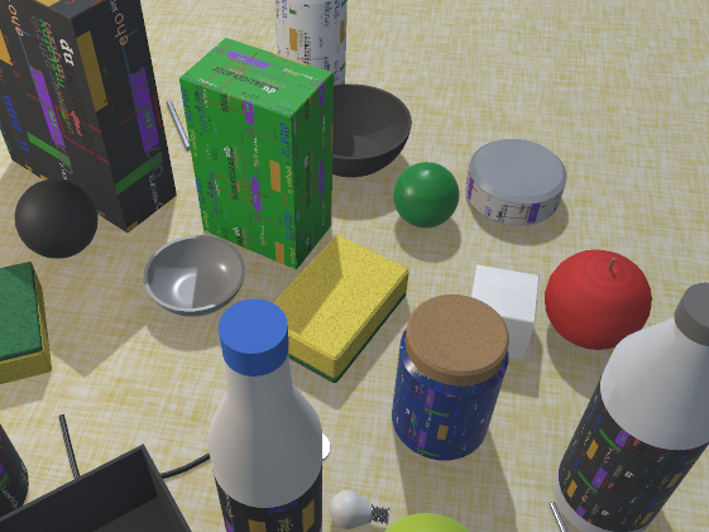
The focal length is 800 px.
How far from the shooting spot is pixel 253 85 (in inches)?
22.79

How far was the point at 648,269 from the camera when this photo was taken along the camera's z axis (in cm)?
68.7

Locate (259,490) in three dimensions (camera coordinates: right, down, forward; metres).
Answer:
(-0.047, 0.113, 0.396)

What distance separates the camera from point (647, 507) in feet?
1.604

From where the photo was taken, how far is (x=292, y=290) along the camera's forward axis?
617 mm

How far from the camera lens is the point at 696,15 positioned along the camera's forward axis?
3.134ft

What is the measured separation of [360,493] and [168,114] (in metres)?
0.454

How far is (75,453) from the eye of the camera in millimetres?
553

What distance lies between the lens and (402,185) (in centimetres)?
68.2

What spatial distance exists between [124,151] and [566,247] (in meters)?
0.382

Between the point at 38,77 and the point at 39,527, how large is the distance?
34.6cm

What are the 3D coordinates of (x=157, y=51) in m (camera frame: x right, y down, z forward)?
(-0.219, -0.239, 0.885)

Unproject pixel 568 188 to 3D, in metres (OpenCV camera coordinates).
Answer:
(0.196, -0.071, 0.751)

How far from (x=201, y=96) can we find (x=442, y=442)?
0.987 feet

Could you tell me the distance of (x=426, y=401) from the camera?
50.6 centimetres

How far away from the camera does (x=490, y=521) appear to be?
1.744ft
